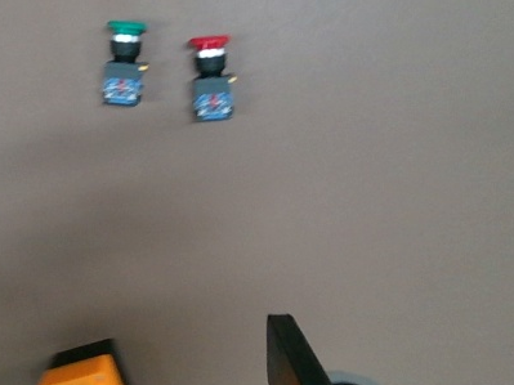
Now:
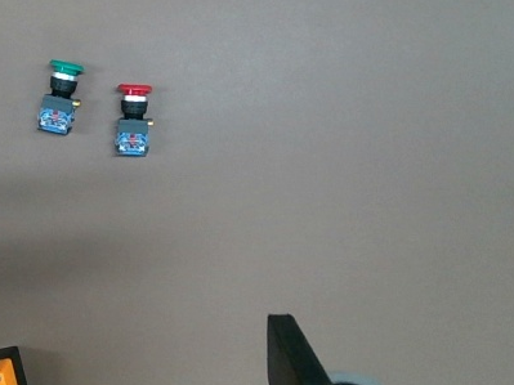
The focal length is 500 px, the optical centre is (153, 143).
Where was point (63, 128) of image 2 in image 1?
[132, 97]
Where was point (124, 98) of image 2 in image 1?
[198, 54]
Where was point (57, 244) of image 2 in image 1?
[141, 227]
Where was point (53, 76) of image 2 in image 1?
[113, 40]
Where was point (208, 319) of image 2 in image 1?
[319, 294]
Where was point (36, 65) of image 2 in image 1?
[92, 28]
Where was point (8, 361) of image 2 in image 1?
[107, 356]
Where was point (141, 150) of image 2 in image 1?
[224, 112]
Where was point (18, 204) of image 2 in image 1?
[93, 188]
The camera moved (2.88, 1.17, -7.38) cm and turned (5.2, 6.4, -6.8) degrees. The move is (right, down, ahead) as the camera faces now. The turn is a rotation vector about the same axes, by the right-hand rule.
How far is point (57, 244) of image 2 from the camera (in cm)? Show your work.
Match in image 1: (141, 227)
Lens distortion: small
Corrected for the turn = (141, 227) rotated by (-5.2, -6.4, 6.8) degrees = (71, 270)
Disparity in y = 270 - 244 = 26 px
Pixels from centre = 270 - 143 = 127 px
Depth = (focal length · move down - pixels from centre · move ahead) / disparity = (500 · 1.17 - 127 · (-7.38)) / 26 = (585 - (-937.26)) / 26 = 1522.26 / 26 = 58.5 cm
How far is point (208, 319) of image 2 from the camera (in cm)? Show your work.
Match in image 1: (319, 294)
Lens distortion: small
Corrected for the turn = (319, 294) rotated by (-5.2, -6.4, 6.8) degrees = (242, 356)
Disparity in y = 356 - 319 = 37 px
Pixels from centre = 356 - 143 = 213 px
Depth = (focal length · move down - pixels from centre · move ahead) / disparity = (500 · 1.17 - 213 · (-7.38)) / 37 = (585 - (-1571.94)) / 37 = 2156.94 / 37 = 58.3 cm
